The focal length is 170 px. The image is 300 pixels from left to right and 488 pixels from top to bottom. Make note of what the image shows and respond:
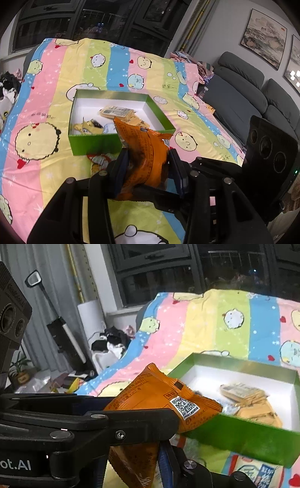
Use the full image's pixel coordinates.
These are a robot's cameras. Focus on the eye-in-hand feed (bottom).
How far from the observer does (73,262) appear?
1.076 metres

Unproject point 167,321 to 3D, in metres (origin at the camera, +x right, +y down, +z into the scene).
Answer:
(0.070, -0.171, 0.638)

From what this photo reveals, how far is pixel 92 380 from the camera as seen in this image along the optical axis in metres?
0.482

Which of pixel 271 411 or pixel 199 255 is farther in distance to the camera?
pixel 199 255

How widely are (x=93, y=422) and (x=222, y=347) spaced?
21.71 inches

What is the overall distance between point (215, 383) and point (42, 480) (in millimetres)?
410

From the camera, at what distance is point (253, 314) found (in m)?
0.493

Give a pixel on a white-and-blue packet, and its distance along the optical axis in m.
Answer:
(256,473), 0.162 m

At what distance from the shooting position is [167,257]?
105.5 cm

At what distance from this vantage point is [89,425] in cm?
5.9

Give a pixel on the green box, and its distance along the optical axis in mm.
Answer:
(251, 442), 185 mm

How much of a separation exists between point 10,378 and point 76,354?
3.727 ft

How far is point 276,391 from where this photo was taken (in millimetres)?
304

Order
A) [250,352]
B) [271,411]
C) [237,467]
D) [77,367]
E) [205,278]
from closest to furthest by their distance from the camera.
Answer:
[237,467], [271,411], [250,352], [205,278], [77,367]

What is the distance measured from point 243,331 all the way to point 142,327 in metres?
0.382

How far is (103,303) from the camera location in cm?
132.2

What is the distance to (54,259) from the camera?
3.703 feet

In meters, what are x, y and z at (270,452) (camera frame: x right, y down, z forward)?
(0.174, 0.110, 0.169)

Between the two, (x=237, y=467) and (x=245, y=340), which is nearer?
(x=237, y=467)
